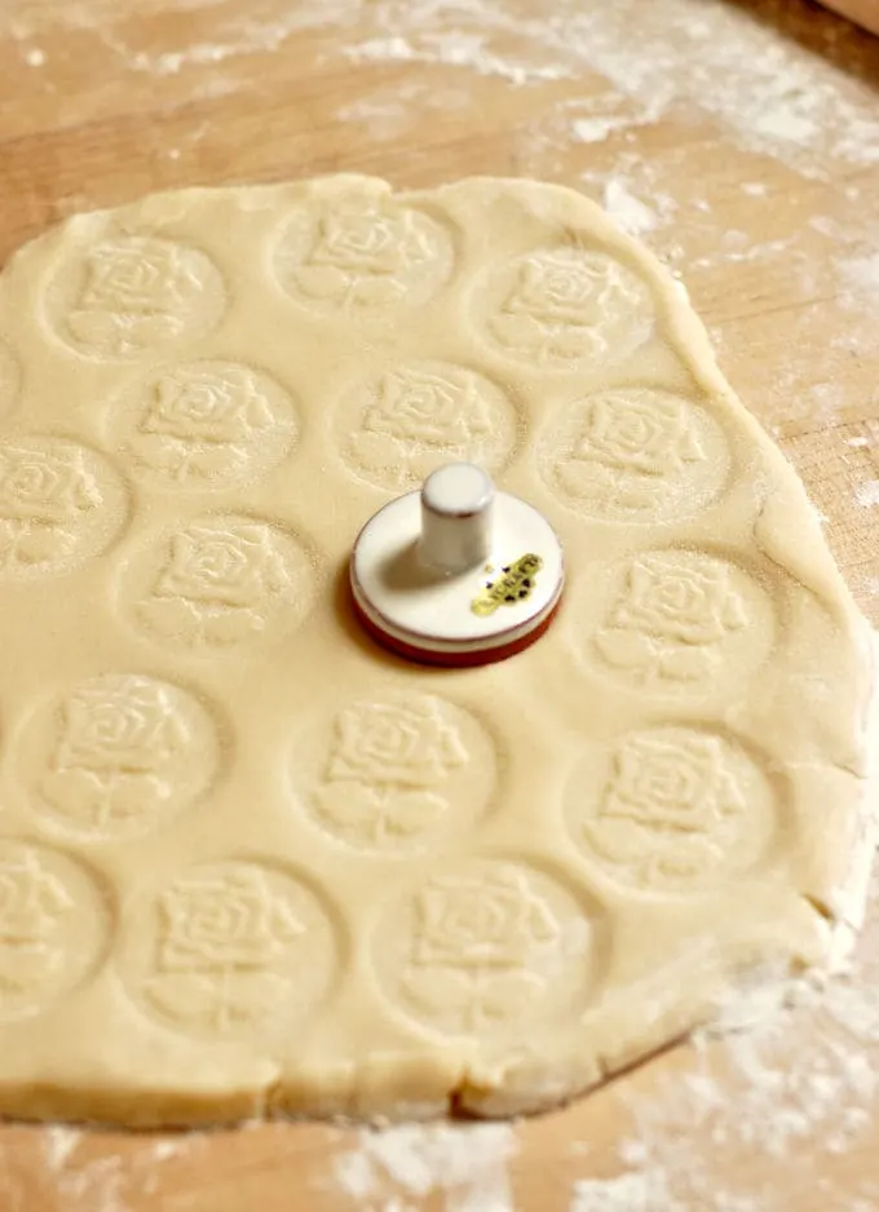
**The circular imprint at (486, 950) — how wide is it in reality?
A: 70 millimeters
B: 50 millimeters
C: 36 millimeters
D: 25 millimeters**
B

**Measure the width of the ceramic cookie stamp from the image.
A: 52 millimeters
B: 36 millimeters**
A

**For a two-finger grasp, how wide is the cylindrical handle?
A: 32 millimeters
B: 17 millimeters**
B

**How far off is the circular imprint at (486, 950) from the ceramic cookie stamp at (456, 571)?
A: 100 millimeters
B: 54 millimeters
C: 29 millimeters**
A

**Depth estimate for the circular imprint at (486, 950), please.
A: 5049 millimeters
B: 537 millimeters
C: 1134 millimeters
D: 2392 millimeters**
B

